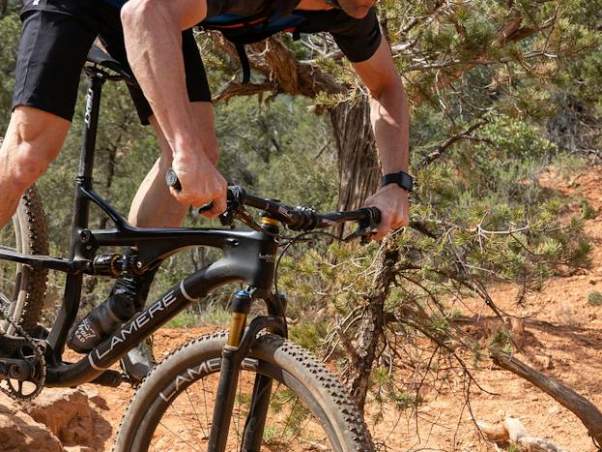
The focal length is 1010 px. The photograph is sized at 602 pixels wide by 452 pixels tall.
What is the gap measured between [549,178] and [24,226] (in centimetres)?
1438

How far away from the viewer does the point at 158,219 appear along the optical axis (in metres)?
3.29

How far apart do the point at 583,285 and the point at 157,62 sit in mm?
9684

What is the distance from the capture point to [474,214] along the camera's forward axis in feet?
14.0

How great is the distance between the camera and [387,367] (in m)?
4.39

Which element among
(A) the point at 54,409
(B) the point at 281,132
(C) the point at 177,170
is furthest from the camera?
(B) the point at 281,132

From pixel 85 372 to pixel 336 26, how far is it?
51.3 inches

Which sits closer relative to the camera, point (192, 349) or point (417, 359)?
point (192, 349)

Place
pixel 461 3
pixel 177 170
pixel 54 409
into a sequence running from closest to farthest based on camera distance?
1. pixel 177 170
2. pixel 54 409
3. pixel 461 3

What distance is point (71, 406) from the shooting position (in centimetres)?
410

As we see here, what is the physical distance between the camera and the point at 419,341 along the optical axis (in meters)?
5.37

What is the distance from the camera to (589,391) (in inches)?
262

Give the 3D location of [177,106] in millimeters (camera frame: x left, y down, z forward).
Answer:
(301, -290, 2487)

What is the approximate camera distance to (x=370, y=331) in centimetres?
427

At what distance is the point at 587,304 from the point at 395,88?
7807 millimetres

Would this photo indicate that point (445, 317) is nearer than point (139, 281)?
No

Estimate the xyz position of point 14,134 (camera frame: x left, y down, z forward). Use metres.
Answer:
(0.86, -0.28, 3.08)

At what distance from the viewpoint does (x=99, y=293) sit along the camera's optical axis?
27.8 ft

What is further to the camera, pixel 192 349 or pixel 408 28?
pixel 408 28

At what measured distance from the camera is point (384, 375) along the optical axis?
415 centimetres

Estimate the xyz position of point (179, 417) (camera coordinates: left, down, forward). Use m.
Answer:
(0.37, 0.58, 3.04)

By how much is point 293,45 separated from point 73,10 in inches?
157

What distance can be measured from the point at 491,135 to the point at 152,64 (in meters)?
3.72
